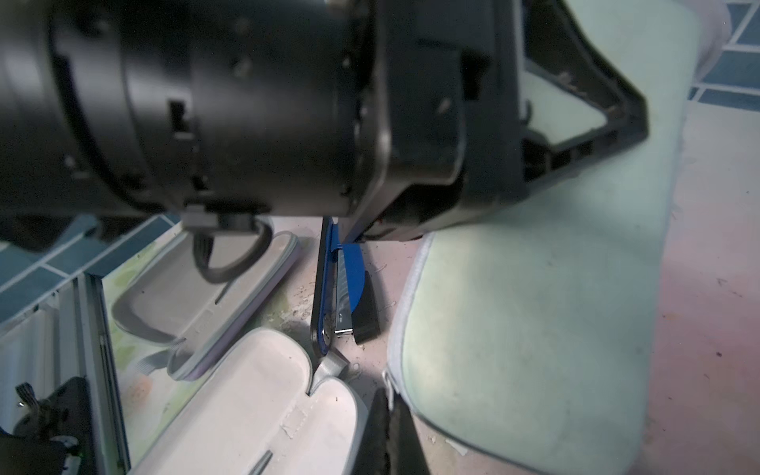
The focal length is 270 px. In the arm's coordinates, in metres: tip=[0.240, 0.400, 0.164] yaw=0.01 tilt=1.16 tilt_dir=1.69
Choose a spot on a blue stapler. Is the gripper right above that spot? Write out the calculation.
Blue stapler: at (341, 283)
Going straight down, the gripper lands at: (431, 443)
Error right in the picture ≈ -0.075 m
Error up in the picture ≈ 0.124 m
Picture right, in the arm's axes = (cos(yaw), sin(yaw)) = (cos(0.01), sin(0.01)) = (1.000, 0.010)
Picture up, in the arm's axes = (-sin(yaw), cos(yaw)) = (-0.010, 1.000)
Move = error right × picture right + error up × picture up = -0.075 × (1.000, 0.010) + 0.124 × (-0.010, 1.000) = (-0.076, 0.123) m
Target = tip + move = (0.240, 0.400) + (-0.076, 0.123) = (0.164, 0.523) m
Distance to move = √((-0.076)² + 0.123²) = 0.145 m
Lined up (within 0.02 m)? 0.145 ≥ 0.02, so no
